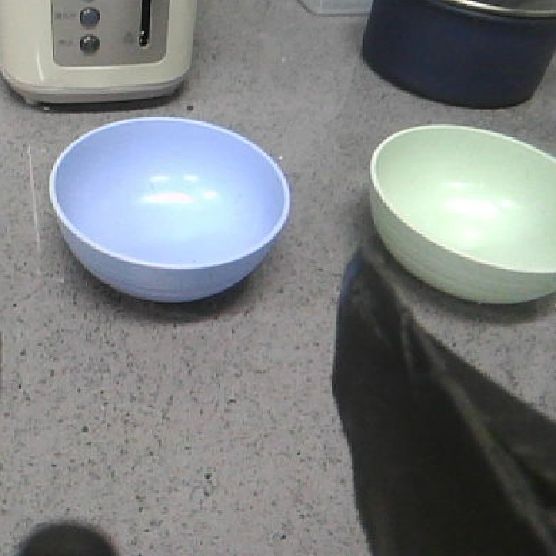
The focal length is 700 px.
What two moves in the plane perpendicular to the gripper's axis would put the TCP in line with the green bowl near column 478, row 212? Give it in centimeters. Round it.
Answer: Right by 20 centimeters; down by 11 centimeters
